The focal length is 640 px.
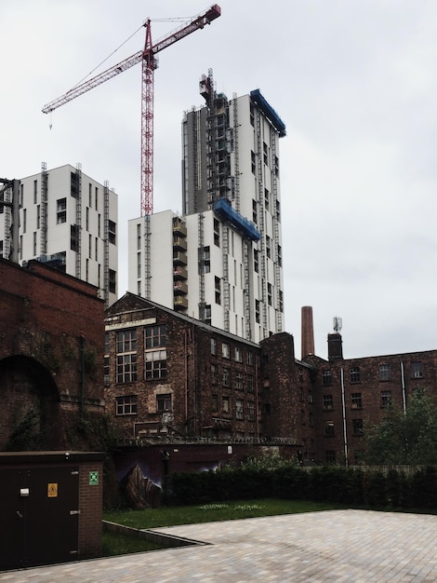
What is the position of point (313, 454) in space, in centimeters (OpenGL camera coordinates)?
(977, -1672, -6569)

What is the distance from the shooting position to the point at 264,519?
2464 cm

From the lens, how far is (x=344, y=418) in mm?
66250

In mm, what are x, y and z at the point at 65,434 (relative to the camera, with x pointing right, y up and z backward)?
(-7126, -6649, -29859)

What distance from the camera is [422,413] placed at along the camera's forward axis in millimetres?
45219

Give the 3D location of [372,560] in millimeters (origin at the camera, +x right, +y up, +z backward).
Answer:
(3556, -6200, -14812)

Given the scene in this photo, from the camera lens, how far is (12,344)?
2783 centimetres

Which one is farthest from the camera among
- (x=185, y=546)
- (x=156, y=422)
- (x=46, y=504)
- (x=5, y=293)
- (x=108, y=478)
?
(x=156, y=422)

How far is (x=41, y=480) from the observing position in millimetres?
14930

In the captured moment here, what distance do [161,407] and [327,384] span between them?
82.2ft

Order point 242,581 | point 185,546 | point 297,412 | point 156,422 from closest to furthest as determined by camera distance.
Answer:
point 242,581 < point 185,546 < point 156,422 < point 297,412

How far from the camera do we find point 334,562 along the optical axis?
14.5m

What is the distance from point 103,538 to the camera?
19.4m

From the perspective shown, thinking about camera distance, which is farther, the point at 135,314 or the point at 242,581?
the point at 135,314

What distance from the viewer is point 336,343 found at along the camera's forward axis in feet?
232

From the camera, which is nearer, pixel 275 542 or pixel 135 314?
pixel 275 542

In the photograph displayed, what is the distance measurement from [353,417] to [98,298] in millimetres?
40280

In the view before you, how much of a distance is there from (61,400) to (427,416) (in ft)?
87.4

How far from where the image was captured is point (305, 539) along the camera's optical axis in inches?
727

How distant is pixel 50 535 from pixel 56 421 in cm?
1537

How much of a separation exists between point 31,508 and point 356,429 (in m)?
55.1

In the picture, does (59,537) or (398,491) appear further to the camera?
(398,491)

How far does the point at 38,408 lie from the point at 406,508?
56.6 ft
